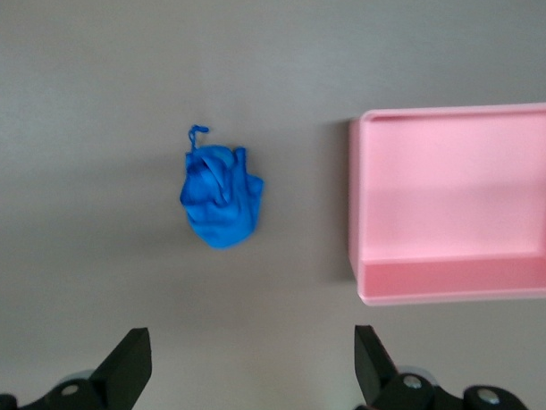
- How far away does the surface at [325, 164] sit from the point where this was shot?
- 495 mm.
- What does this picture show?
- It shows a gray surface with a crumpled blue item and a pink container on it, and black gripper fingers at the bottom edge.
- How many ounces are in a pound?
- 16 ounces
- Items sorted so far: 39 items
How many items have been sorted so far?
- 39 items have been sorted so far.
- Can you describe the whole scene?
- A bunched-up piece of blue material with a small loop at its top lies on a plain gray surface. To its right is an empty pink rectangular bin that runs past the edge of the frame. Two black gripper fingers reach in from the bottom corners.
